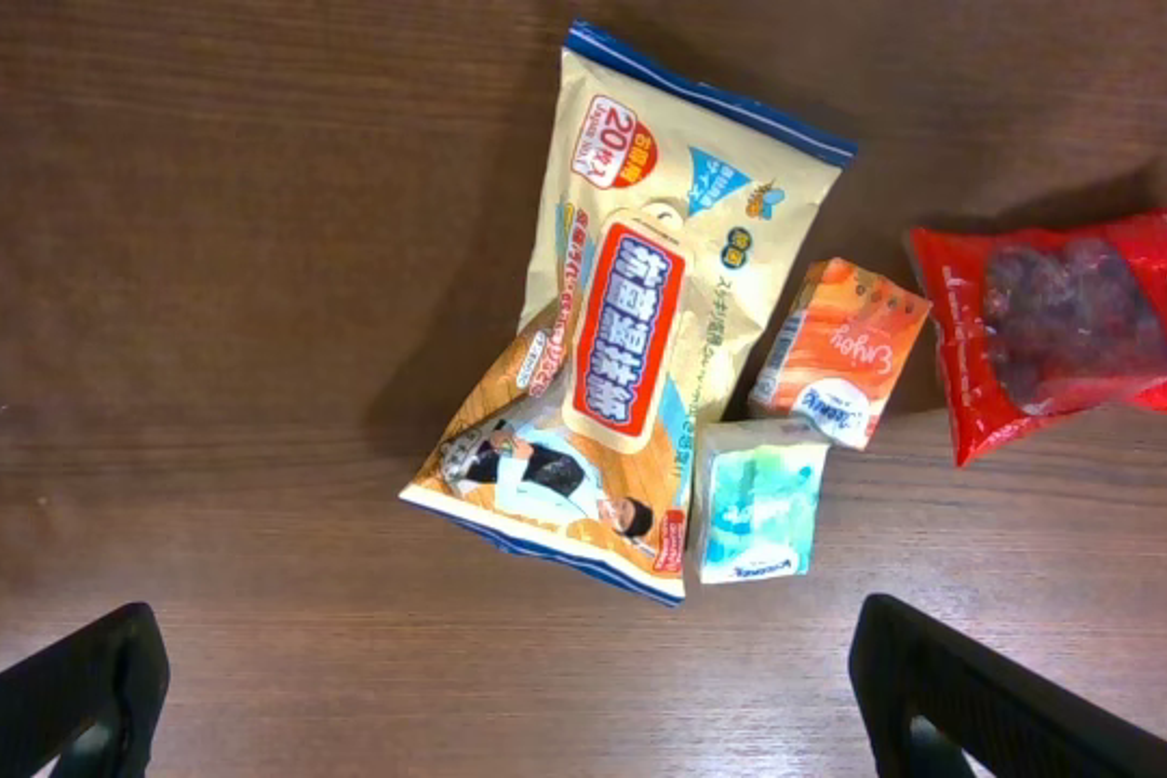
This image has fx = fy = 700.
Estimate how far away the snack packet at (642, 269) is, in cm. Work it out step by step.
Actual size: about 21.7 cm
Edges: (534, 553), (713, 87)
Size in pixels = sqrt((713 - 534)^2 + (553 - 87)^2) = 499 px
Depth = focal length * actual size / size in pixels = 700 * 21.7 / 499 = 30.4 cm
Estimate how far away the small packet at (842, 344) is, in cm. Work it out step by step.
Actual size: about 7.0 cm
Edges: (810, 417), (874, 275)
Size in pixels = sqrt((874 - 810)^2 + (417 - 275)^2) = 156 px
Depth = focal length * actual size / size in pixels = 700 * 7.0 / 156 = 31.4 cm
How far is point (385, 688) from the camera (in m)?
0.342
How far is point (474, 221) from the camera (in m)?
0.324
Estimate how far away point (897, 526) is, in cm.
35.5
